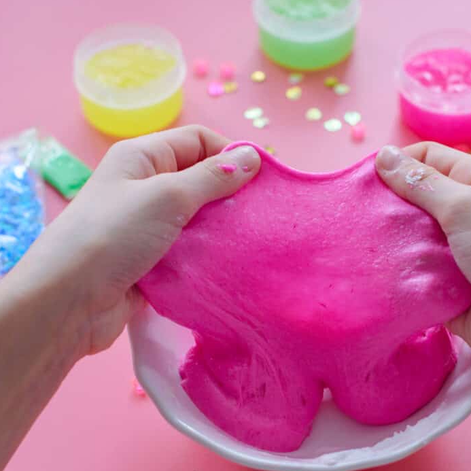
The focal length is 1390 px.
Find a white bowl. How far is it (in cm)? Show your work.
Location: (330, 422)
Edge pixels: (137, 379), (459, 422)
Apparent span = sqrt((459 - 137)**2 + (422 - 379)**2) = 325 px
Physical span ~ 14.9 cm
Distance = focal length * physical span / apparent span = 1390 * 14.9 / 325 = 63.7 cm
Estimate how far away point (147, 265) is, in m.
0.635
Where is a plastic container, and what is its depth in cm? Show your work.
Location: (450, 85)
Edge pixels: (442, 142), (459, 30)
Apparent span = sqrt((459 - 442)**2 + (142 - 30)**2) = 113 px
Physical span ~ 6.8 cm
Distance = focal length * physical span / apparent span = 1390 * 6.8 / 113 = 83.6 cm
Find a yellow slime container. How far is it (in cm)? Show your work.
Location: (130, 79)
Edge pixels: (111, 26), (149, 132)
Apparent span = sqrt((149 - 111)**2 + (132 - 26)**2) = 113 px
Physical span ~ 6.9 cm
Distance = focal length * physical span / apparent span = 1390 * 6.9 / 113 = 84.9 cm
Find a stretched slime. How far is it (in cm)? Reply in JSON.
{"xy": [312, 302], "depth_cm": 64.2}
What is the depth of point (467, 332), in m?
0.651
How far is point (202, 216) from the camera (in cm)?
64.8
